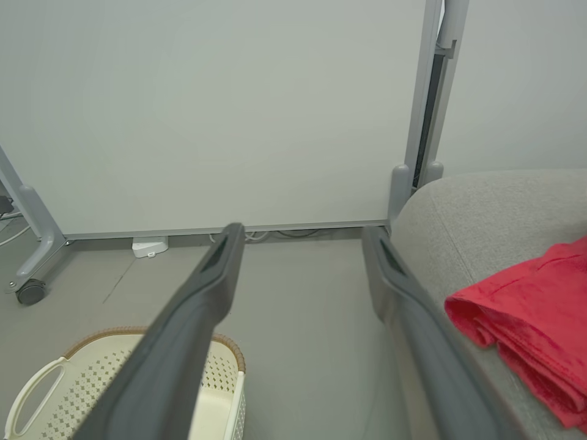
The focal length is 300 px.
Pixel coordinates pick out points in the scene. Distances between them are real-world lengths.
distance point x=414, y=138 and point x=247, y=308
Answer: About 54.3 cm.
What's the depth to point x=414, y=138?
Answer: It's 65.8 cm away.
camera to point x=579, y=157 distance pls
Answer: Looks like 66.4 cm.
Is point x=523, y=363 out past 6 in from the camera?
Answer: yes
